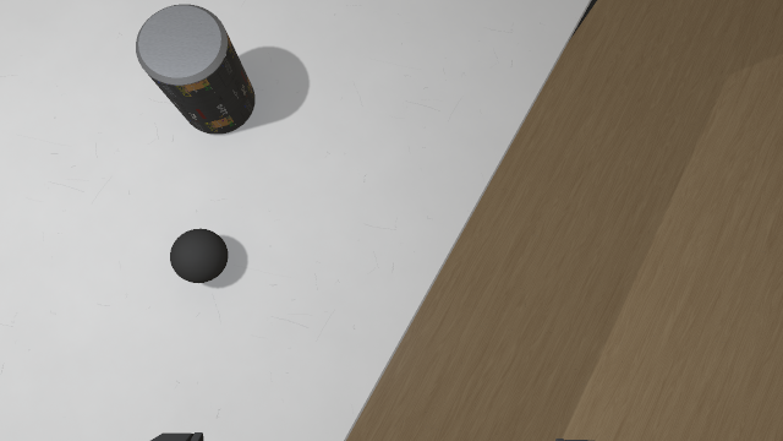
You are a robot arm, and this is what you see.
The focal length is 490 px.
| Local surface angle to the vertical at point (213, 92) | 0 degrees |
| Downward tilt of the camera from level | 77 degrees |
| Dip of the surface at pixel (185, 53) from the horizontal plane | 0 degrees |
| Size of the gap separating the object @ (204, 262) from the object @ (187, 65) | 10.2 cm |
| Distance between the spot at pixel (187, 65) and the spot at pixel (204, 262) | 16.4 cm |
